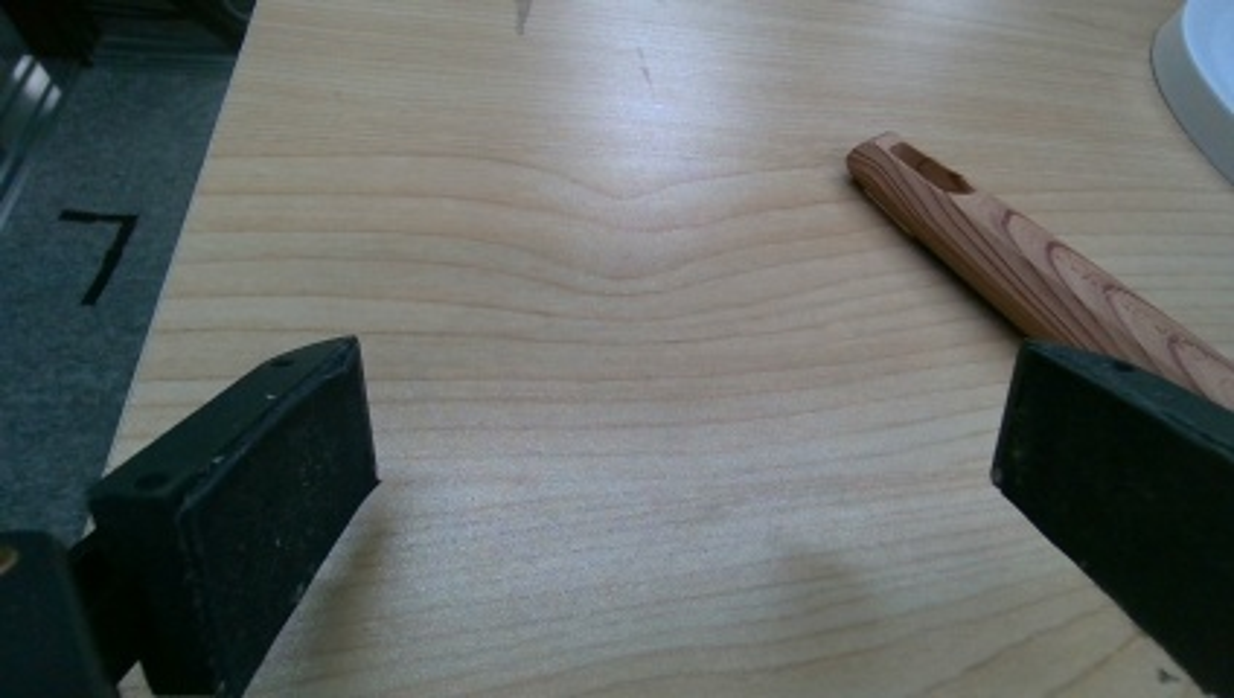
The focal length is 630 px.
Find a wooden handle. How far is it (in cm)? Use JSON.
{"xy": [1060, 298], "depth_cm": 13.6}
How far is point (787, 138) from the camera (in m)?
0.174
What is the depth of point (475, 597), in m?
0.099
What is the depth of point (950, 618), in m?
0.109
